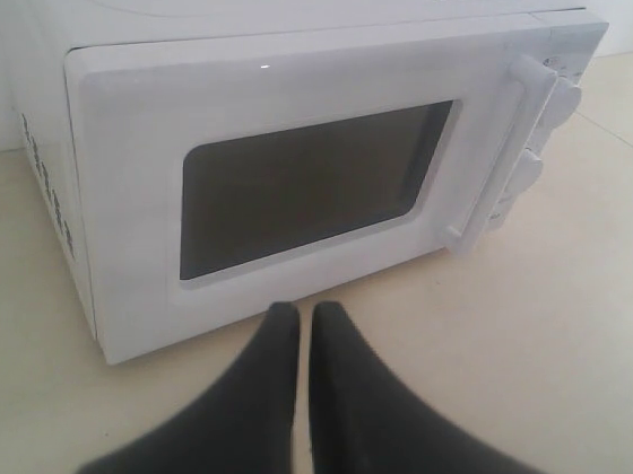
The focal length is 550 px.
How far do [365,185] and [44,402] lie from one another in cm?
28.7

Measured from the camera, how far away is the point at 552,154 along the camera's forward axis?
798mm

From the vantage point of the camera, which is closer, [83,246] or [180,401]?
[83,246]

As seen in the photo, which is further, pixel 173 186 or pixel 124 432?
pixel 124 432

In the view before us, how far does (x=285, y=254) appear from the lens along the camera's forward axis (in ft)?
1.490

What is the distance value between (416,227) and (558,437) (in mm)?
206

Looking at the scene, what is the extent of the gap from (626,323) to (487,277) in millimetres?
139

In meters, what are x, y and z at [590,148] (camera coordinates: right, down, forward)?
(0.406, -0.132, 0.829)

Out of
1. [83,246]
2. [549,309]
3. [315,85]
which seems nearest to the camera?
[315,85]

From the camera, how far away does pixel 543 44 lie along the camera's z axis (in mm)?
423

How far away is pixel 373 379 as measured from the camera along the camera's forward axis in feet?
0.280

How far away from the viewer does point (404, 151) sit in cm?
43.7

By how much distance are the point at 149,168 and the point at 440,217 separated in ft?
0.991

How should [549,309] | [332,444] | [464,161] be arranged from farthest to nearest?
[549,309] > [464,161] > [332,444]

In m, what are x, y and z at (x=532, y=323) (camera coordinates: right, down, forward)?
(0.209, 0.083, 0.545)

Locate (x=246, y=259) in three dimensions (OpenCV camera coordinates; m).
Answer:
(-0.054, 0.017, 0.434)

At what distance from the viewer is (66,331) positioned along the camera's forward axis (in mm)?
455

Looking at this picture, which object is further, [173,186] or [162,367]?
[162,367]

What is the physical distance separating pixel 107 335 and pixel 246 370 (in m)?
0.344

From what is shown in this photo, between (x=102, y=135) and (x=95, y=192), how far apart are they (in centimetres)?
3.8

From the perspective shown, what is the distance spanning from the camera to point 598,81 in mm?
1039

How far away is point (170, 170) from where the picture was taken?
0.326m

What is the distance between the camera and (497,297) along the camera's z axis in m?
0.563
